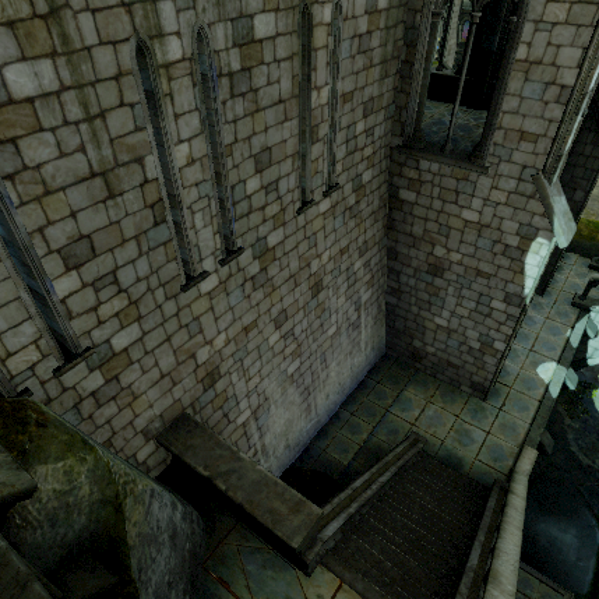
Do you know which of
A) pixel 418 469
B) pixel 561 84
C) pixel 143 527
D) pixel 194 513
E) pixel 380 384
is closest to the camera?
pixel 143 527

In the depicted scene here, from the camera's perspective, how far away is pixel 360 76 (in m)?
9.43

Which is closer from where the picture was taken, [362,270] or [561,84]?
[561,84]

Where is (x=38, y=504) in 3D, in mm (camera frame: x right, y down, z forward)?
(-2574, 2031, 4303)

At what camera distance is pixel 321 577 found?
6.93 m

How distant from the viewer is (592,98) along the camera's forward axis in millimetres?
14189

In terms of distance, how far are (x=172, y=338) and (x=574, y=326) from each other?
1574 cm

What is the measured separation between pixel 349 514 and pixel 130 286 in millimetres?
5671

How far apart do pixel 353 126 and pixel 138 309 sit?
620cm

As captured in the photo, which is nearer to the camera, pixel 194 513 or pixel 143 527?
pixel 143 527

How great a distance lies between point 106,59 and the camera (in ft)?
16.8

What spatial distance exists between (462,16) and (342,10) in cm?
4645

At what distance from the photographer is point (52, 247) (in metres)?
5.38

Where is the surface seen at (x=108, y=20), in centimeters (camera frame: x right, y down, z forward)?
(-208, -301, 497)

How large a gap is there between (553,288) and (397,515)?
551 inches

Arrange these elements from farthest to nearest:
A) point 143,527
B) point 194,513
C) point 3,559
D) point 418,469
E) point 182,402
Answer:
point 418,469, point 182,402, point 194,513, point 143,527, point 3,559

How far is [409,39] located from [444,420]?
34.2 feet

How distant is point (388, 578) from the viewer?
7314mm

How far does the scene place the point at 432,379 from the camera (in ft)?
49.6

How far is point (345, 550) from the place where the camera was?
7467 millimetres

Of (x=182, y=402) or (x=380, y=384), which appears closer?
(x=182, y=402)

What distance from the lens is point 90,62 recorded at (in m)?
4.97

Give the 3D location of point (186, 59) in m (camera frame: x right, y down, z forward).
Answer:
(-1.48, -3.11, 5.95)
